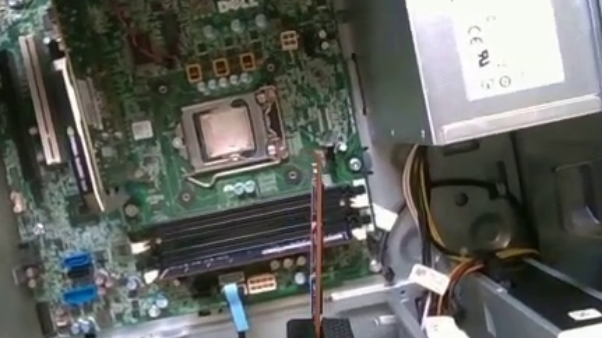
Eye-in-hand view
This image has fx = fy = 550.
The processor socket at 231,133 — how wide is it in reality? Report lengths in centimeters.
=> 6.7 cm.
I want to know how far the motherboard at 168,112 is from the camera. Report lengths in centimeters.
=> 37.8 cm.
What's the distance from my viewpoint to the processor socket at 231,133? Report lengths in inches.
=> 14.7 in.
